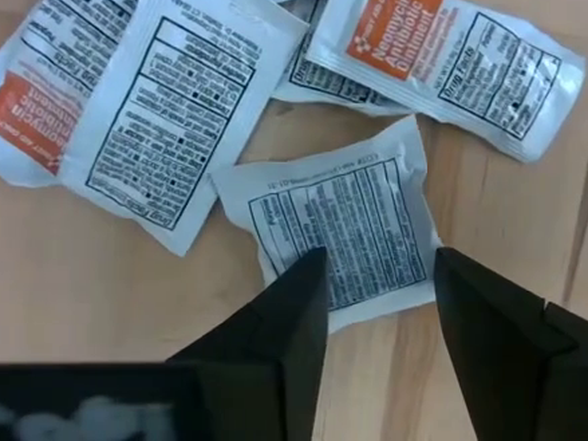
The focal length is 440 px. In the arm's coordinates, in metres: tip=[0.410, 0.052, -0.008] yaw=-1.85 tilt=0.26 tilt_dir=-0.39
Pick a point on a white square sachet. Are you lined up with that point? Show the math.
White square sachet: pixel (339, 233)
Spot straight below the gripper: (390, 274)
Offset right in the image ≈ -0.013 m
Offset up in the image ≈ 0.011 m
Image right, in the arm's axes = (cos(yaw), sin(yaw)) = (cos(-1.85), sin(-1.85)) = (-0.276, -0.961)
Image up, in the arm's axes = (-sin(yaw), cos(yaw)) = (0.961, -0.276)
Move = offset right × image right + offset up × image up = -0.013 × (-0.276, -0.961) + 0.011 × (0.961, -0.276) = (0.014, 0.009) m
Goal = tip + move = (0.410, 0.052) + (0.014, 0.009) = (0.424, 0.061) m
Length of the move = √(0.014² + 0.009²) = 0.017 m
Lined up (within 0.02 m)? 0.017 < 0.02, so yes
